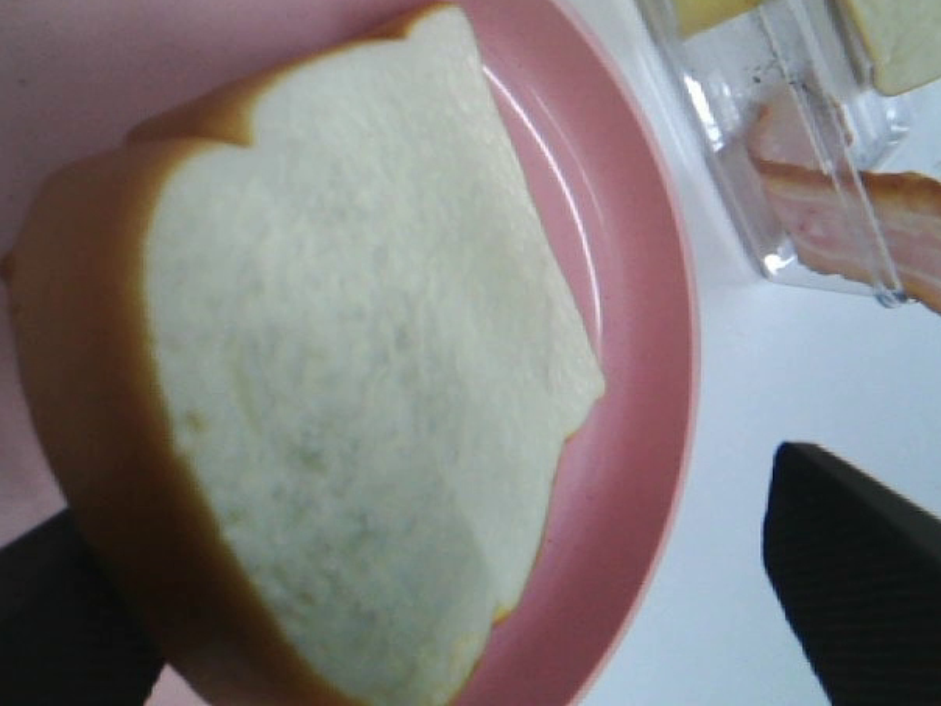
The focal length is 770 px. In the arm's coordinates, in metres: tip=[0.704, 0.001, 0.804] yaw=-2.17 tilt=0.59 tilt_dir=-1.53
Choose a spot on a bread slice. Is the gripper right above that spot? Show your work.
Bread slice: at (916, 11)
Going straight down, the gripper lands at: (332, 419)
Gap right in the image ≈ 0.208 m
Gap up in the image ≈ 0.131 m
Image right, in the arm's axes = (cos(yaw), sin(yaw)) = (cos(-2.17), sin(-2.17)) = (-0.564, -0.826)
Image up, in the arm's axes = (-sin(yaw), cos(yaw)) = (0.826, -0.564)
Move = gap right × image right + gap up × image up = 0.208 × (-0.564, -0.826) + 0.131 × (0.826, -0.564) = (-0.009, -0.246) m
Goal = tip + move = (0.704, 0.001) + (-0.009, -0.246) = (0.695, -0.245) m
Distance to move = √((-0.009)² + (-0.246)²) = 0.246 m
Lined up (within 0.02 m)? 0.246 ≥ 0.02, so no
